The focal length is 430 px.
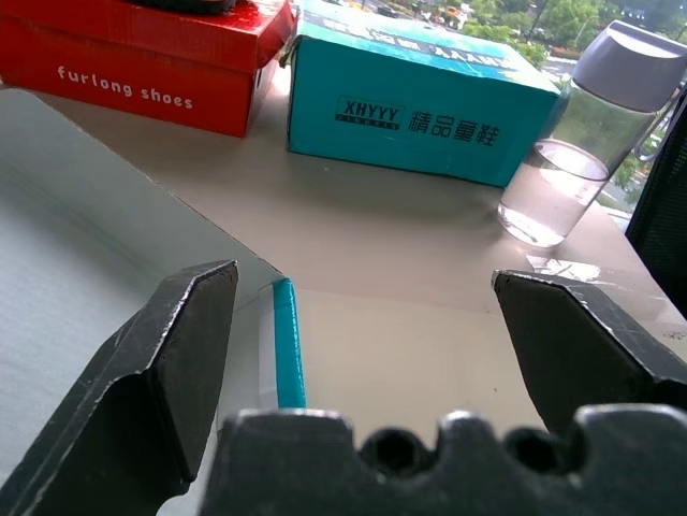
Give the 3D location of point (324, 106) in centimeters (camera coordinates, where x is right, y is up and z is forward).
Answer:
(-1.1, 10.8, 30.8)

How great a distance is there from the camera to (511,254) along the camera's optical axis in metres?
0.305

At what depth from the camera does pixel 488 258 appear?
293mm

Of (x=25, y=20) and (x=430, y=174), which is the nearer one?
(x=25, y=20)

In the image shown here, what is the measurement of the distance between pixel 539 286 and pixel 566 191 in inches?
10.28

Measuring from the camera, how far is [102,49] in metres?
0.284

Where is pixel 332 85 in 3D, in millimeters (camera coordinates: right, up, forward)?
(-6, 120, 299)

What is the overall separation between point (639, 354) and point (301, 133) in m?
0.291

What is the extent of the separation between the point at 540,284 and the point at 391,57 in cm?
25.7

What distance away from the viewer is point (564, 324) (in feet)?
0.249

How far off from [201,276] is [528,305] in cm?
6.6

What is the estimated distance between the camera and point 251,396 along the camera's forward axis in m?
0.154

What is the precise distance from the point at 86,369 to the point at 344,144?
0.972ft

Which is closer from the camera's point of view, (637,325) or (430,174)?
(637,325)

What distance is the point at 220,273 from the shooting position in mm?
88

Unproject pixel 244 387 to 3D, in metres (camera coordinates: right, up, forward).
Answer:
(-0.036, -0.049, 0.159)

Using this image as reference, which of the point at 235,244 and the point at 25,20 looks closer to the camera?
the point at 235,244

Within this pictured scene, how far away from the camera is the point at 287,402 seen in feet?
0.482

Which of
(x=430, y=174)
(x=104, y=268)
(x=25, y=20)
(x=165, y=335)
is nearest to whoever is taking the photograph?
(x=165, y=335)

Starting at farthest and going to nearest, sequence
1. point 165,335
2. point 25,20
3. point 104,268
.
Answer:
point 25,20 > point 104,268 > point 165,335

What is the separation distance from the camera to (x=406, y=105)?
319mm

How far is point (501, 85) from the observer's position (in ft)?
1.040

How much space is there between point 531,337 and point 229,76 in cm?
28.1
